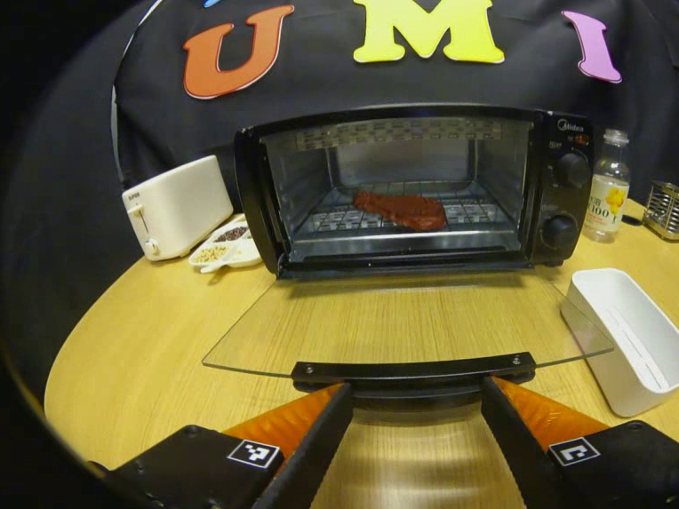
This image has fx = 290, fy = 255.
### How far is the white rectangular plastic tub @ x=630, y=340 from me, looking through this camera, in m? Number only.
0.132

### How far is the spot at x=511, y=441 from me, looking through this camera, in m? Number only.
0.073

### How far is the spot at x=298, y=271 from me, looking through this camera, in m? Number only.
0.307

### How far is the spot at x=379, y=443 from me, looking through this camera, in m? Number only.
0.144

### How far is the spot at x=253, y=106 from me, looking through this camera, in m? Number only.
0.526

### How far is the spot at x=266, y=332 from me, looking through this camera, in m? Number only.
0.264

